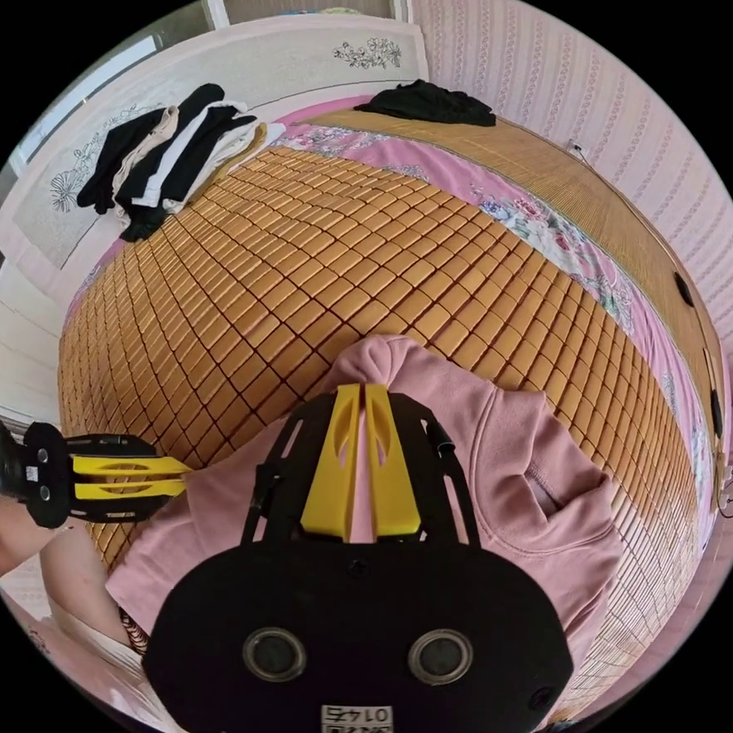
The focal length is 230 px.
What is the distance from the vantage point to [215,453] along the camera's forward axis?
0.19 m

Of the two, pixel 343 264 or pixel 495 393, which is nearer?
pixel 495 393

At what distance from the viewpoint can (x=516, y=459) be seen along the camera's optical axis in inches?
6.75

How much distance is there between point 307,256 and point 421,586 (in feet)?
1.01

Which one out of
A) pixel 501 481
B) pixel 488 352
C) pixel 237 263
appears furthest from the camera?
pixel 237 263

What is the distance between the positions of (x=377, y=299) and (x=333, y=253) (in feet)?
0.29

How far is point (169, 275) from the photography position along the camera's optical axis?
0.29m

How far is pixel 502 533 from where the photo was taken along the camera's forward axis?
0.499ft

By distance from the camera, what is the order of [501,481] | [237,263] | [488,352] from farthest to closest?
[237,263] > [488,352] > [501,481]

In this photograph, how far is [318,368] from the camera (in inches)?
8.52

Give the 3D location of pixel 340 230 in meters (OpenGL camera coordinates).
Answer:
(-0.034, 0.181, -0.281)

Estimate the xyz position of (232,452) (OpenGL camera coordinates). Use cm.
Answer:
(-13.1, -8.1, -19.3)

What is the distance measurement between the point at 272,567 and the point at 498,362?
0.790ft

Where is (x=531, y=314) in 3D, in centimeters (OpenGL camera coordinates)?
(19.6, 6.5, -23.4)

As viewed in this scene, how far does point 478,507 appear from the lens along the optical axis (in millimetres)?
162

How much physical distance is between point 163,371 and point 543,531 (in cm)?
45.8

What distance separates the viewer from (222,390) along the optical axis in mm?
215

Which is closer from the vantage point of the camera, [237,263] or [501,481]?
[501,481]

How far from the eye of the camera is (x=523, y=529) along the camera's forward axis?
14.8cm

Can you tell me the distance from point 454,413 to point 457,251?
0.21m

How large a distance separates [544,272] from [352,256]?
265 mm

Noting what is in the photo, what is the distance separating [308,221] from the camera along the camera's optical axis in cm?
29.3

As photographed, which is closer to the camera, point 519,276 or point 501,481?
point 501,481
